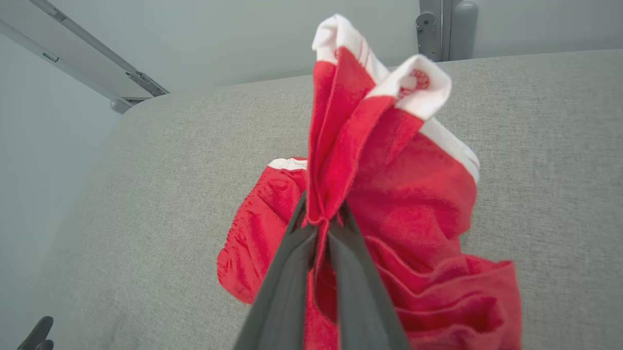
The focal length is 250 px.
From where the picture was taken, the spot at (295,94) is about 33.2 cm away.
By my estimate, the spot at (580,281) is 14.9 cm from the camera.
By my estimate, the spot at (219,153) is 32.6 cm from the camera.
Straight-line distance, the spot at (230,303) to the spot at (219,153): 17.8 cm.
